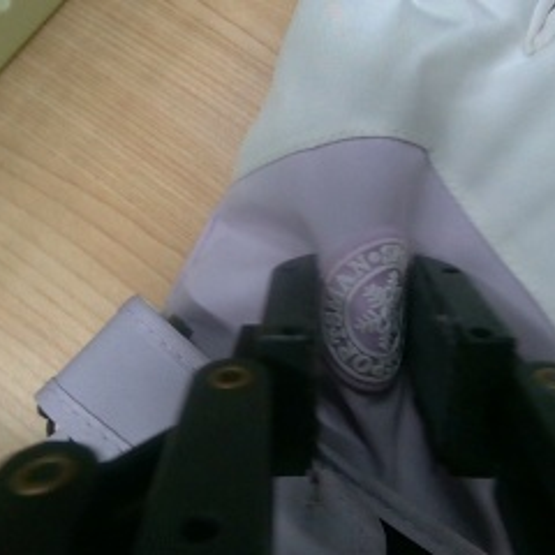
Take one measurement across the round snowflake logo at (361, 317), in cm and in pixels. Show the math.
Actual size ≈ 3.0 cm
Edge pixels: (358, 387), (366, 246)
Size in pixels = sqrt((366 - 358)^2 + (387 - 246)^2) = 141 px
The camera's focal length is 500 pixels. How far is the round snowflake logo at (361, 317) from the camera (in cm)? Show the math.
Distance from the camera = focal length * actual size / size in pixels = 500 * 3.0 / 141 = 10.6 cm
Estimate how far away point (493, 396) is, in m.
0.076
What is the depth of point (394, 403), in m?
0.102
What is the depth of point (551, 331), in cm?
12.9
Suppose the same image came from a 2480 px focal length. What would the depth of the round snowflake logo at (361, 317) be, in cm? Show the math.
Distance from the camera = focal length * actual size / size in pixels = 2480 * 3.0 / 141 = 52.8 cm
